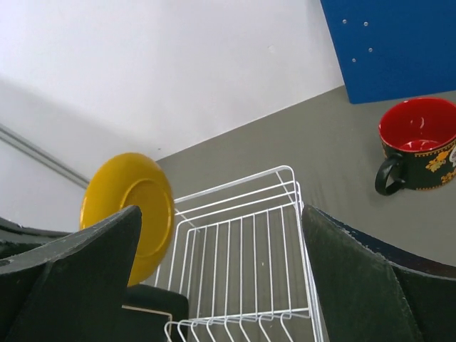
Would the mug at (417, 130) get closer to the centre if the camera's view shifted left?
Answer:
no
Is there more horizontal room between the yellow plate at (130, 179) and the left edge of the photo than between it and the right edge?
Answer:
no
